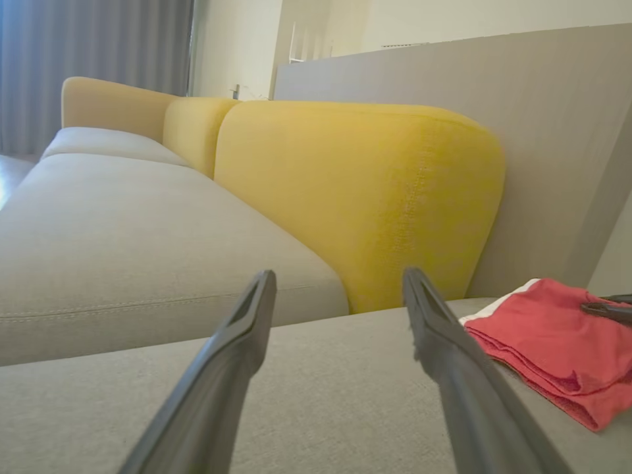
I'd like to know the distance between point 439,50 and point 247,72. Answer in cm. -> 139.5 centimeters
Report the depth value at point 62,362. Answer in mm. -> 253 millimeters
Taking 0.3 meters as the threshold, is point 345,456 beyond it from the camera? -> No
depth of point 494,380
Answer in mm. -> 62 millimeters
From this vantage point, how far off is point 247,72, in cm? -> 195.8 centimeters
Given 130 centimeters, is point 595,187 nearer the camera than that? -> Yes
